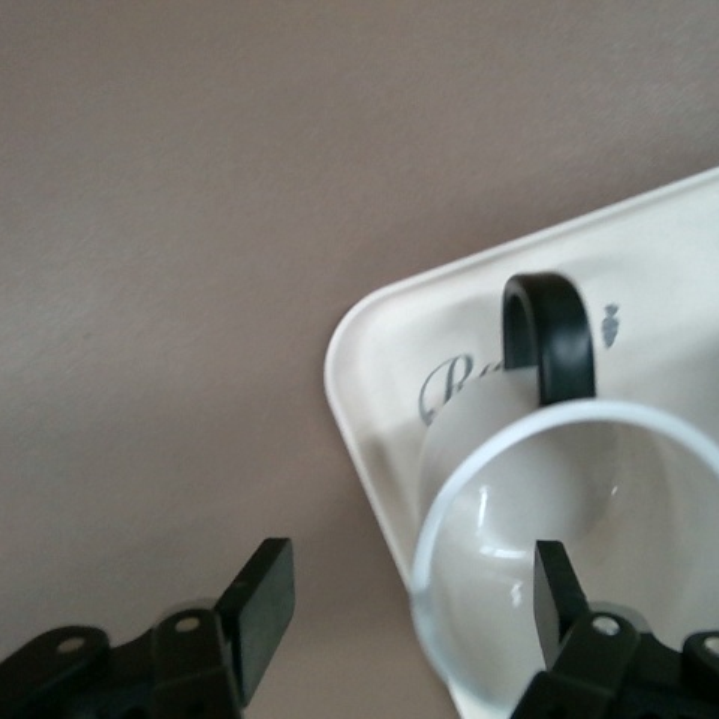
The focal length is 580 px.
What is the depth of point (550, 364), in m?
0.154
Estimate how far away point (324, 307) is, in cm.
22.2
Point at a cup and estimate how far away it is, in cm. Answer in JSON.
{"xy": [528, 460], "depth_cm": 23.5}
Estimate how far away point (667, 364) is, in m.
0.234
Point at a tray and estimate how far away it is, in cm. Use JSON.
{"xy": [688, 270], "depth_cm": 22.8}
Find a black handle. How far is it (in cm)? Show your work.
Position in the image: (548, 336)
Edge pixels: (541, 272), (552, 402)
Apparent size = √((552 − 541)² + (402 − 272)²) = 130 px
True size ≈ 3.8 cm
Depth = focal length × true size ÷ apparent size = 580 × 3.8 ÷ 130 = 17.0 cm
